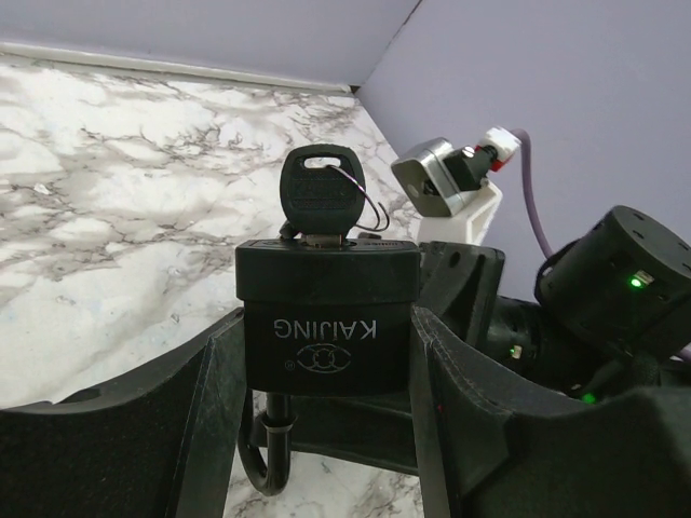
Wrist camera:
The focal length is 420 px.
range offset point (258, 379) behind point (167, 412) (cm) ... 5.5
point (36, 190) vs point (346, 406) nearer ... point (346, 406)
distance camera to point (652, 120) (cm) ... 51.2
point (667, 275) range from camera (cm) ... 19.9
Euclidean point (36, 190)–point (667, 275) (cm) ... 43.5
